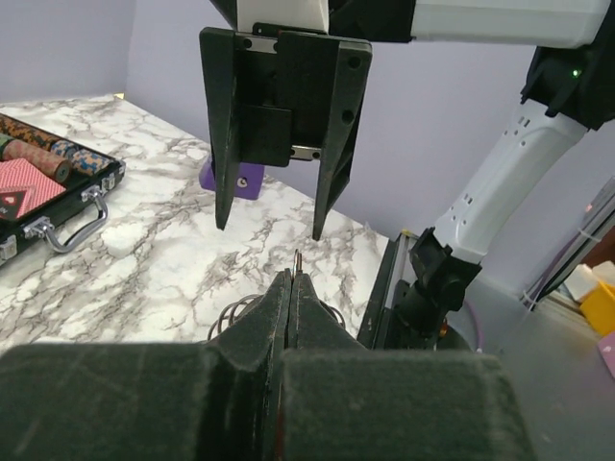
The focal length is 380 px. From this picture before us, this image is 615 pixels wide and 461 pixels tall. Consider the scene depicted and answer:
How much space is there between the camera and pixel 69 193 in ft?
1.504

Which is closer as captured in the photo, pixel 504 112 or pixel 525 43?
pixel 525 43

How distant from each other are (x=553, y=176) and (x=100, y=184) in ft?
2.483

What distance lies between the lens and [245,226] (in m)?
0.622

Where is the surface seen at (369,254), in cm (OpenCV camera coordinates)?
(11.2, 3.6, 70.9)

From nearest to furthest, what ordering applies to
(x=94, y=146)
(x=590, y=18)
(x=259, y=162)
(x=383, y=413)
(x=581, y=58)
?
(x=383, y=413)
(x=259, y=162)
(x=590, y=18)
(x=581, y=58)
(x=94, y=146)

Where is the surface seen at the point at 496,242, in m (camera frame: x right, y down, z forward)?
(0.382, 0.015, 0.769)

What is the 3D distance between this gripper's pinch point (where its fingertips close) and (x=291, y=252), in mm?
464

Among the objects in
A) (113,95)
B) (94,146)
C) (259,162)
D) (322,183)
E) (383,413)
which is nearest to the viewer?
(383,413)

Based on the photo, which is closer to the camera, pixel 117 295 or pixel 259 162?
pixel 259 162

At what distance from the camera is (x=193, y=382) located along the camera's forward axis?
0.035m

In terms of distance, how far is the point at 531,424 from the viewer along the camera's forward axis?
48.6cm

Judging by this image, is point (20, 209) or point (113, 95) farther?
point (113, 95)

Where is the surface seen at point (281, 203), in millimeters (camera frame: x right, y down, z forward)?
(-57, -63, 740)

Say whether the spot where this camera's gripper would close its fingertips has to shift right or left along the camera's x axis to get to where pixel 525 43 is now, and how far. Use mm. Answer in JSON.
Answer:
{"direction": "right", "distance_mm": 205}

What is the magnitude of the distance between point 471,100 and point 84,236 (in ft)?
2.203

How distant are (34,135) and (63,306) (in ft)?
0.952

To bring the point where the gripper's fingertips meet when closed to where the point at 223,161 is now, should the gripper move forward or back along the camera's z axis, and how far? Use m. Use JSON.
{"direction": "forward", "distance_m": 0.092}

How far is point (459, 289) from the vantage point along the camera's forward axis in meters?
0.487

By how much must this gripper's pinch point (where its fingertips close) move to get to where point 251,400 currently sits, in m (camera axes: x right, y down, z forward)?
(-0.001, 0.003, -0.100)

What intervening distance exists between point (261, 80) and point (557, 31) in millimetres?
277

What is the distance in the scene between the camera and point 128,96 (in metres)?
0.914

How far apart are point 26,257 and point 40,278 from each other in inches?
1.37

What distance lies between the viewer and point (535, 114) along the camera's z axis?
1.303 ft

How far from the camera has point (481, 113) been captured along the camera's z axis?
697 mm

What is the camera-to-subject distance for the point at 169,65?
848 mm

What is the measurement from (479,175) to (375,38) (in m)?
0.230
